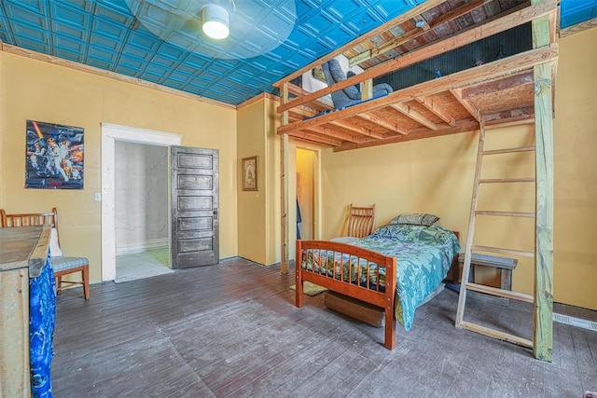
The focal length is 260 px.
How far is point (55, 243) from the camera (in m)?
3.115
